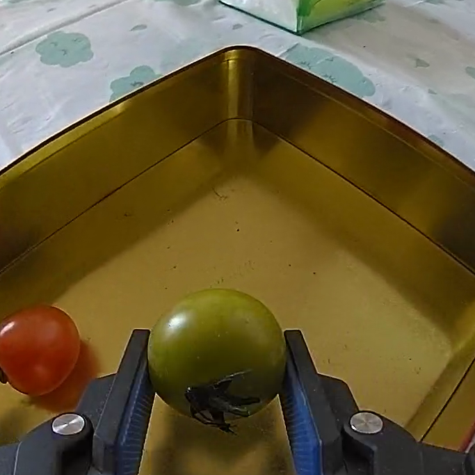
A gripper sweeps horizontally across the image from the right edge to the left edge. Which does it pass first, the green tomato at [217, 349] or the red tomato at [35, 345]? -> The green tomato.
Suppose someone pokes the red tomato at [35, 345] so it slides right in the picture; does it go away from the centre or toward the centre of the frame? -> Toward the centre.
